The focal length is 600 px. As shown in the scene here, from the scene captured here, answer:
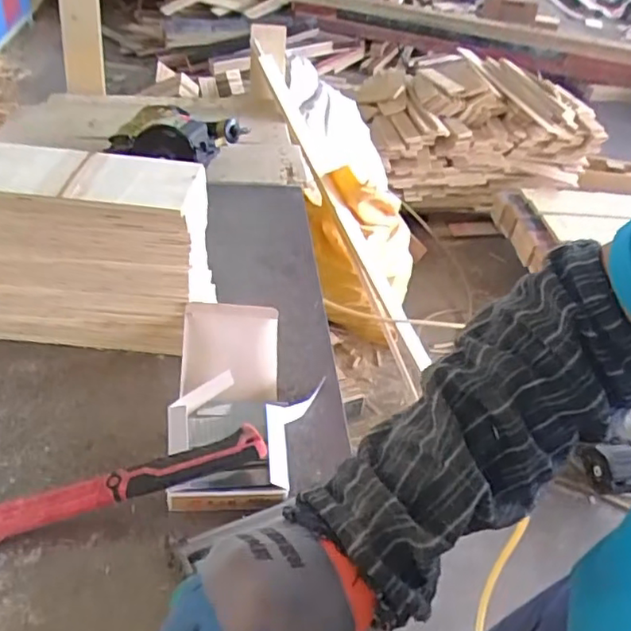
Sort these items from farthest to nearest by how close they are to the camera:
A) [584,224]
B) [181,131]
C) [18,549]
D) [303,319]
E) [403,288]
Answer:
[584,224] → [403,288] → [181,131] → [303,319] → [18,549]

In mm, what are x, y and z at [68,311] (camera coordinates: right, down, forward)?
(-316, -6, 766)

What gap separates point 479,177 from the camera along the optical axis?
102.62 inches

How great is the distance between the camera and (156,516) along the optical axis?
61.9 centimetres

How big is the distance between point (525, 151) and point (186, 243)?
7.675ft

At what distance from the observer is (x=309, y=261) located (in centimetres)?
101.5

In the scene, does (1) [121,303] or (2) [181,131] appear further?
(2) [181,131]

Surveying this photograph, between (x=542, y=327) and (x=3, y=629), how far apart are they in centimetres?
51.0

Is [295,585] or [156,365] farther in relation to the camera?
[156,365]

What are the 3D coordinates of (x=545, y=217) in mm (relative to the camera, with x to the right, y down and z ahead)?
(924, -394, 2404)

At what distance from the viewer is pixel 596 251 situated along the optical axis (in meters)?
0.393

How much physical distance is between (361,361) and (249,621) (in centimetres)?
166.4

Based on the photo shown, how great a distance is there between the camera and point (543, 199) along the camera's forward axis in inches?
98.32

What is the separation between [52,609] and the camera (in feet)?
1.749

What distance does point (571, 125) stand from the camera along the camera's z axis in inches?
104.20

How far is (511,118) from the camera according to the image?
8.916 ft

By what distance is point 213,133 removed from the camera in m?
1.143

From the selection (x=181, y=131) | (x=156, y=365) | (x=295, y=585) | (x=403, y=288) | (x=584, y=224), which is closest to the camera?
(x=295, y=585)

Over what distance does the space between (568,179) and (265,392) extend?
238.1cm

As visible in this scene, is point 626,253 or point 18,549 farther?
point 18,549

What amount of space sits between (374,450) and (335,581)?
9.2cm

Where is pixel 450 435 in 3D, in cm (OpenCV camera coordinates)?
(8.0, 7.0, 35.1)

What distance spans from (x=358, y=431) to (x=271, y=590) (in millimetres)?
1380
